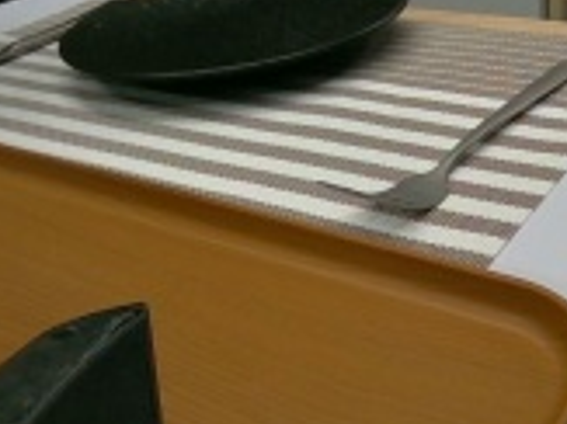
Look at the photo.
- the surface at x=339, y=182 ↔ the surface at x=520, y=137 distance (cm): 8.4
- the surface at x=551, y=370 ↔ the surface at x=179, y=422 distance (cm): 10.3
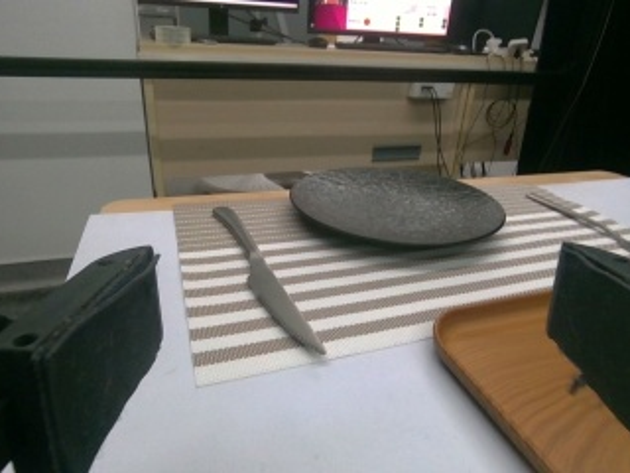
- the surface at x=499, y=121 ↔ the surface at x=219, y=131 distance (cm): 113.7
- the surface at x=426, y=391 ↔ the surface at x=516, y=42 distance (cm): 186.9
